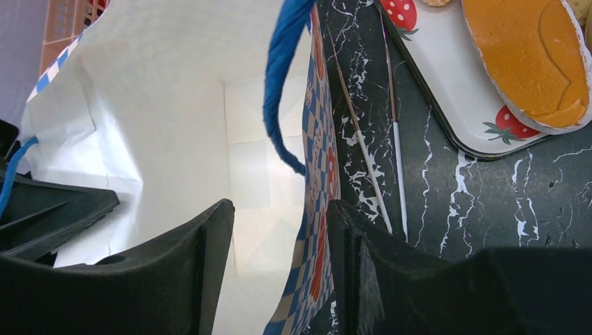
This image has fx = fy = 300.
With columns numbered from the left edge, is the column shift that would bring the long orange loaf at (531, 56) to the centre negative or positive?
Negative.
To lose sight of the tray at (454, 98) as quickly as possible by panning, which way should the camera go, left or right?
Left.
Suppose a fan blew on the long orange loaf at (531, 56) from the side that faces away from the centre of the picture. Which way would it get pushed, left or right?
Left.
